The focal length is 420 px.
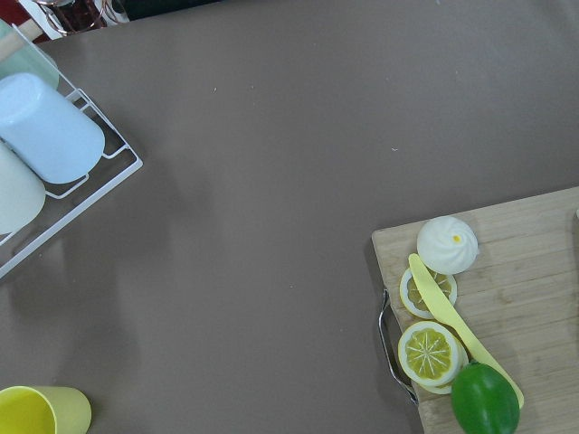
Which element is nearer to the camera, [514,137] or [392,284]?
[392,284]

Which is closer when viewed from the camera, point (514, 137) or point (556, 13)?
point (514, 137)

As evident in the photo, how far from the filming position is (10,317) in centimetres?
46.1

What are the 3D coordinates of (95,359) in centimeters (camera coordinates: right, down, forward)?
(-20.6, 14.8, 44.5)

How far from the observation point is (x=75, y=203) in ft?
1.617

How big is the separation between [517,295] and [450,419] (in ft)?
0.463

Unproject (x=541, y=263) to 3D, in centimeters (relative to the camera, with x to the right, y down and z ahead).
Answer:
(26.2, 4.6, 43.8)

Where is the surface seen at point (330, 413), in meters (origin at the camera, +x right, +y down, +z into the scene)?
(0.041, 0.195, 0.422)

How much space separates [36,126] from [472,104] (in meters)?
0.466

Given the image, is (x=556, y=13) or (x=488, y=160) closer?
(x=488, y=160)

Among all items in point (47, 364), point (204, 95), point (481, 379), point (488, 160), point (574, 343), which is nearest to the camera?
point (481, 379)

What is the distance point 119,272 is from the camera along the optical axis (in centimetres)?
47.0

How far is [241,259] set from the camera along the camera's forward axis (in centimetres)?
46.8

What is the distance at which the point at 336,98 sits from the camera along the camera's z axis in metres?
0.517

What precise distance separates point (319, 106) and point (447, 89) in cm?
15.7

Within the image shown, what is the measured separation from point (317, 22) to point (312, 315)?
0.373 meters

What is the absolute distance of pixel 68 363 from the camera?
44.6cm

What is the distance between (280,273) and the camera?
1.516 feet

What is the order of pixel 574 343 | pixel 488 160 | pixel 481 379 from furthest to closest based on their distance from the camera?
pixel 488 160 > pixel 574 343 > pixel 481 379

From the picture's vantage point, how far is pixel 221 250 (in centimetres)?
47.2

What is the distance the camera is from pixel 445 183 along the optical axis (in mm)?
482

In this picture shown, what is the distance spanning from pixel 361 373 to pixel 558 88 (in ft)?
1.356

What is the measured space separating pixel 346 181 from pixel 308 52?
0.180 m
